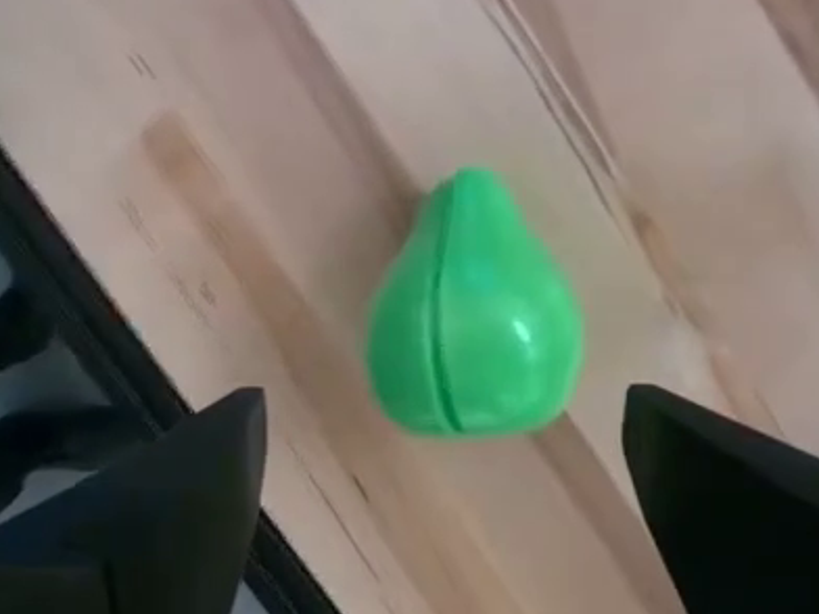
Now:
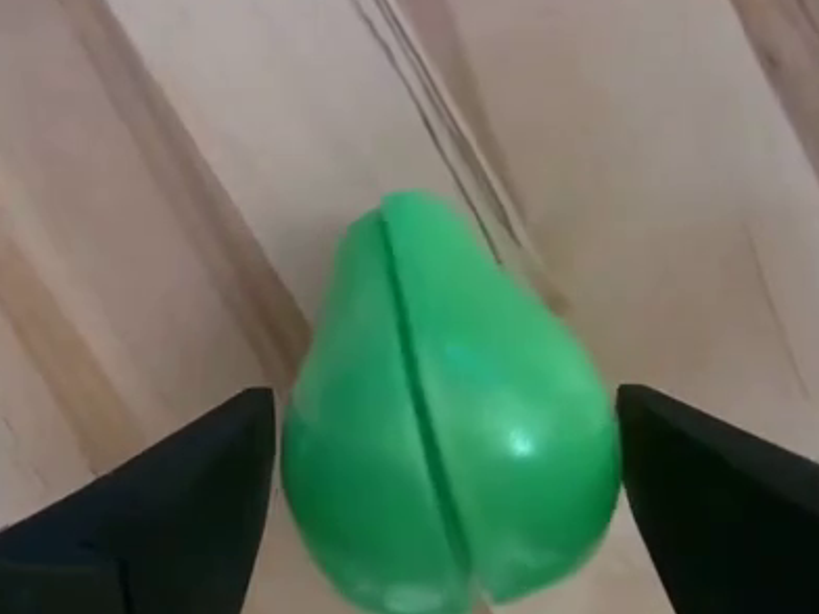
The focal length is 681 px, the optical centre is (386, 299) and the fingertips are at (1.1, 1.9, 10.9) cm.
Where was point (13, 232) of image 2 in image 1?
[233, 197]
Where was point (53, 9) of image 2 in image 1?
[265, 30]
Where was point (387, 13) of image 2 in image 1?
[514, 21]
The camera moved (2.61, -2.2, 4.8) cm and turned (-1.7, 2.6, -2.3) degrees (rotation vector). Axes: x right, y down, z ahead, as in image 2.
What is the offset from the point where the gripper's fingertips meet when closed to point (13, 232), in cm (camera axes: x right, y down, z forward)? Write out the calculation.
In image 1: (233, 197)
Lens distortion: small
Corrected for the turn = (233, 197) rotated by (1.7, -2.6, 2.3) degrees = (204, 168)
Parallax in x = 204 - 13 = 191 px
Pixels from centre = 204 - 386 = -182 px
Depth = (focal length · move right - pixels from centre · move ahead) / parallax = (681 · 2.61 - (-182) · 4.8) / 191 = (1777.41 - (-873.6)) / 191 = 2651.01 / 191 = 13.9 cm
Right of the camera = (x - centre x) · depth / focal length = (13 - 386) · 13.9 / 681 = -7.6 cm
Down from the camera = (y - centre y) · depth / focal length = (232 - 299) · 13.9 / 681 = -1.4 cm
Offset = (right, down, depth) - fingertips = (-7.6, -1.4, 13.9) - (1.1, 1.9, 10.9) = (-8.7, -3.3, 3.0) cm
Between the fingers? no
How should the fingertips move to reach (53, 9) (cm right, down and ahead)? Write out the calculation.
In image 1: (265, 30)
Lens distortion: small
Corrected for the turn = (265, 30) rotated by (1.7, -2.6, 2.3) degrees = (243, -2)
Parallax in x = 243 - 53 = 190 px
Pixels from centre = 243 - 386 = -143 px
Depth = (focal length · move right - pixels from centre · move ahead) / parallax = (681 · 2.61 - (-143) · 4.8) / 190 = (1777.41 - (-686.4)) / 190 = 2463.81 / 190 = 13.0 cm
Right of the camera = (x - centre x) · depth / focal length = (53 - 386) · 13.0 / 681 = -6.4 cm
Down from the camera = (y - centre y) · depth / focal length = (9 - 299) · 13.0 / 681 = -5.5 cm
Offset = (right, down, depth) - fingertips = (-6.4, -5.5, 13.0) - (1.1, 1.9, 10.9) = (-7.5, -7.4, 2.1) cm
Between the fingers? no
